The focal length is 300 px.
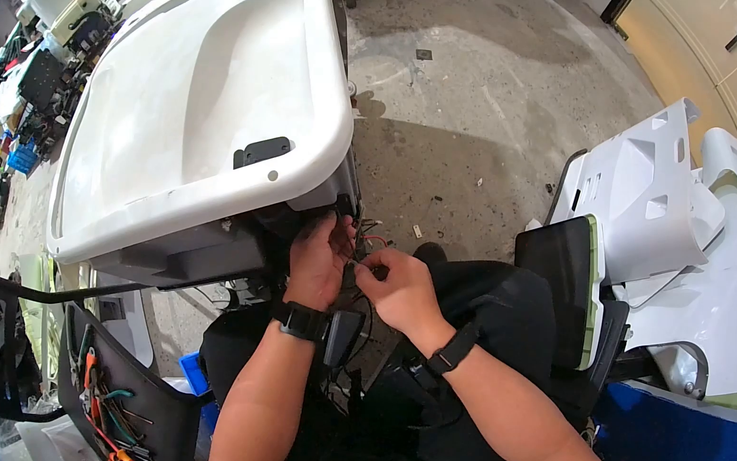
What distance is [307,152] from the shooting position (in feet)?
0.65

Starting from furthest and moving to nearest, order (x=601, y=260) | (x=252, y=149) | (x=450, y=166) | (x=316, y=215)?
1. (x=450, y=166)
2. (x=601, y=260)
3. (x=316, y=215)
4. (x=252, y=149)

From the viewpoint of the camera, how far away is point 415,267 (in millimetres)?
314

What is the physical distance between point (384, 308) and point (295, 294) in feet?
0.32

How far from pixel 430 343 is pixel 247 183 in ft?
0.75

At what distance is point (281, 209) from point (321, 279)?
0.296ft

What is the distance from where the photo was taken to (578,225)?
55.0cm

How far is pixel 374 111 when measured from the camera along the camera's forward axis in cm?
93.5

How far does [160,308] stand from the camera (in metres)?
0.80

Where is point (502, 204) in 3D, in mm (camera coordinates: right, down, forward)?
(420, -84, 854)

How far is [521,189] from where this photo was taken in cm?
86.1

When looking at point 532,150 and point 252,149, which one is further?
point 532,150

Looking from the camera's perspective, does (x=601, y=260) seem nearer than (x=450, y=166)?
Yes

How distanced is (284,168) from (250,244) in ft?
0.79

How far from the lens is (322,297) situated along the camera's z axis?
0.32m

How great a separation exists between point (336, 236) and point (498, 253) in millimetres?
618

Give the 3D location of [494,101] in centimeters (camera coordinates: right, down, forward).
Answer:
(46.0, -48.0, 94.1)

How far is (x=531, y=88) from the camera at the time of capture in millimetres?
954

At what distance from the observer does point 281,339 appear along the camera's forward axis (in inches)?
11.39

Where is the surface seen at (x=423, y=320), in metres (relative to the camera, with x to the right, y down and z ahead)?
(0.056, 0.093, 0.289)

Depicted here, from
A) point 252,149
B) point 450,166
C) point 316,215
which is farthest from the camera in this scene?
point 450,166

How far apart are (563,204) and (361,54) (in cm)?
90.9
